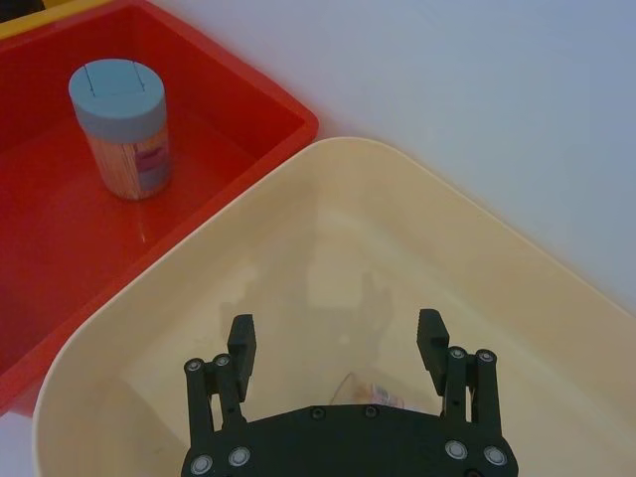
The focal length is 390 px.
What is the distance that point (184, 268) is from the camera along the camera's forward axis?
0.198 m

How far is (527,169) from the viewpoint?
228mm

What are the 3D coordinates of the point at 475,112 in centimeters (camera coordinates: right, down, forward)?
(9.2, -7.4, 22.8)

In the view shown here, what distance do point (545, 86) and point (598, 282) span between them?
12.6cm

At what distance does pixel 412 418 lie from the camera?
0.107 metres

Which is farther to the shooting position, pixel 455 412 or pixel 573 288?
pixel 573 288

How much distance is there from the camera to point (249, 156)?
308 mm

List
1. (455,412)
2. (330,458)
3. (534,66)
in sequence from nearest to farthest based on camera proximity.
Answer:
(330,458) → (455,412) → (534,66)

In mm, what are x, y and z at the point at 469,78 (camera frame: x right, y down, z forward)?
(84, -90, 218)

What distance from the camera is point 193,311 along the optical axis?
24.0cm

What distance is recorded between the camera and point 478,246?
25.8 cm

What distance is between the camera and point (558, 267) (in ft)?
0.771

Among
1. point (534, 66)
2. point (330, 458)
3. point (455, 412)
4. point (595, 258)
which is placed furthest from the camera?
point (595, 258)

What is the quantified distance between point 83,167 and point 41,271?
0.079 meters

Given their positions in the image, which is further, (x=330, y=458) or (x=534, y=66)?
(x=534, y=66)

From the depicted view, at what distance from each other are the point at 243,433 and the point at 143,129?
0.182 metres

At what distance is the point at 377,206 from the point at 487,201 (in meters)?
0.073

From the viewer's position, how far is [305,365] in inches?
9.64

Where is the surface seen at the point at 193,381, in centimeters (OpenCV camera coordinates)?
(-4.5, 5.0, 13.7)

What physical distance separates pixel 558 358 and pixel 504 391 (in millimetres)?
48

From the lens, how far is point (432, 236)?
27.0 cm

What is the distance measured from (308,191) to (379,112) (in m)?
0.072

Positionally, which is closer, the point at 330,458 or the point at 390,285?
the point at 330,458
